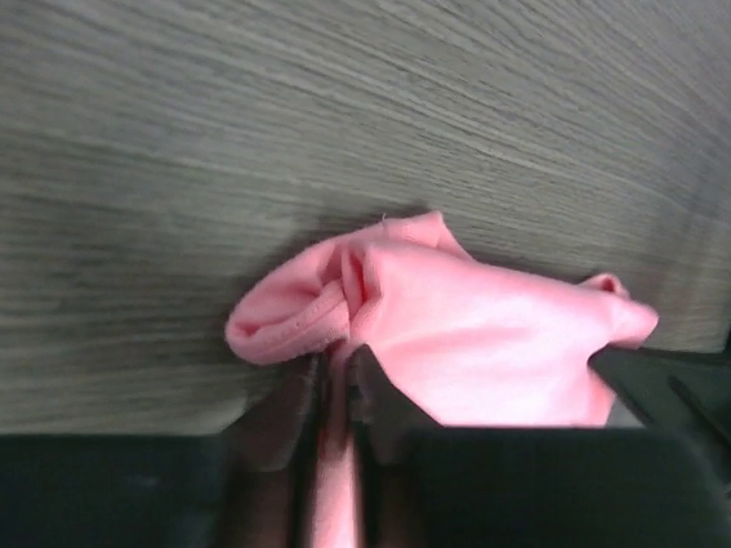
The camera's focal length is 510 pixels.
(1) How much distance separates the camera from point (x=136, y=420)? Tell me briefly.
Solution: The distance from the camera to point (x=136, y=420) is 0.121 meters.
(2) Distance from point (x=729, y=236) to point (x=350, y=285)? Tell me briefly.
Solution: The vector from point (x=350, y=285) to point (x=729, y=236) has a length of 0.367 meters.
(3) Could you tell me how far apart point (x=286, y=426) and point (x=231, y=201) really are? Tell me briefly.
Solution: The distance separating point (x=286, y=426) and point (x=231, y=201) is roughly 0.061 meters.
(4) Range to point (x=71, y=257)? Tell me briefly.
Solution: Point (x=71, y=257) sits 0.103 meters from the camera.
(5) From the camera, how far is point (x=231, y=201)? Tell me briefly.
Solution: The camera sees point (x=231, y=201) at a depth of 0.122 meters.
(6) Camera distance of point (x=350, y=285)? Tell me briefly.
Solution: In camera coordinates, point (x=350, y=285) has a depth of 0.136 meters.
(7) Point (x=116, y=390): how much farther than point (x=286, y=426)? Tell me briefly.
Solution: The additional distance from the camera to point (x=116, y=390), beyond point (x=286, y=426), is 0.032 meters.
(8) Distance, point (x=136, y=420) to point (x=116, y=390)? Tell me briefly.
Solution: In the real scene, point (x=136, y=420) and point (x=116, y=390) are separated by 0.010 meters, point to point.
